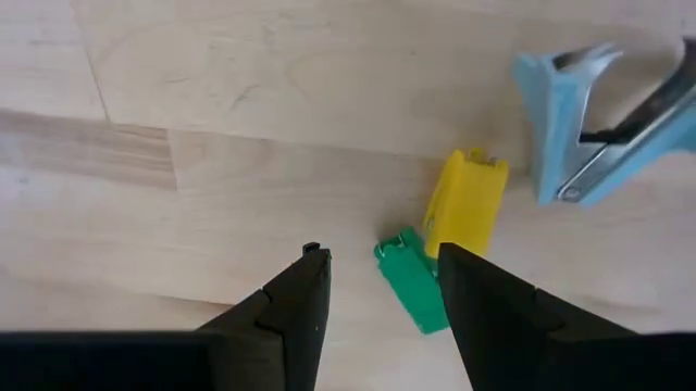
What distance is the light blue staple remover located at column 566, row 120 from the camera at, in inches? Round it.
4 in
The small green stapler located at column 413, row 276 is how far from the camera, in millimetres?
130 mm
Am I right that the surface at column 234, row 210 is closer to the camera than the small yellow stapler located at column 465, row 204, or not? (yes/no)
no
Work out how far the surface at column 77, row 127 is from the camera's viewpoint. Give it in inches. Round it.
5 in
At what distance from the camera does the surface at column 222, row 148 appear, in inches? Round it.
5 in
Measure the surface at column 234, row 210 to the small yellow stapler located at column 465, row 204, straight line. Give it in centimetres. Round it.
9 cm
